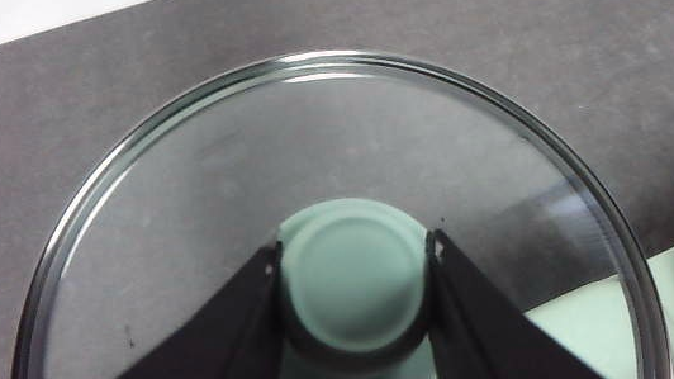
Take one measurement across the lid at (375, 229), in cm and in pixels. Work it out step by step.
Physical size ≈ 14.9 cm
Opposite edges: (54, 232), (627, 228)
Size in the image = √((627 − 54)² + (232 − 228)²) = 573 px
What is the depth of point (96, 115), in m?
0.466
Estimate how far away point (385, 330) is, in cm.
10.1
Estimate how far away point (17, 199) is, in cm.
43.1
